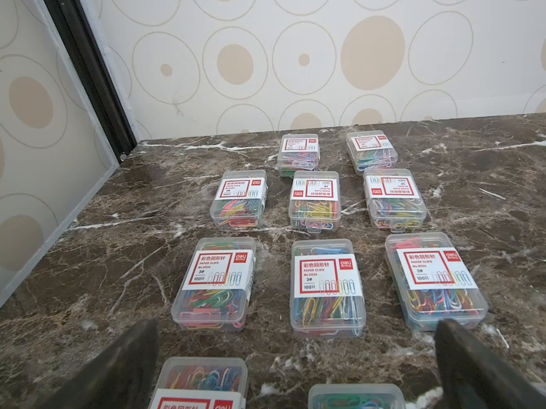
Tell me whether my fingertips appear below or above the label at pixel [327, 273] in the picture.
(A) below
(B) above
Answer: A
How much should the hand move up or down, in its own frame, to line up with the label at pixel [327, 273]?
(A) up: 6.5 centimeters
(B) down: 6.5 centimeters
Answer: B
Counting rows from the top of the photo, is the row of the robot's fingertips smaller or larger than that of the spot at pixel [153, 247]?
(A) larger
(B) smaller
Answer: A
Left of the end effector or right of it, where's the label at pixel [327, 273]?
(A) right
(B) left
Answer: A
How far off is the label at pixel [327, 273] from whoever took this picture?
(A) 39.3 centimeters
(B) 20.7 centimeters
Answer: B
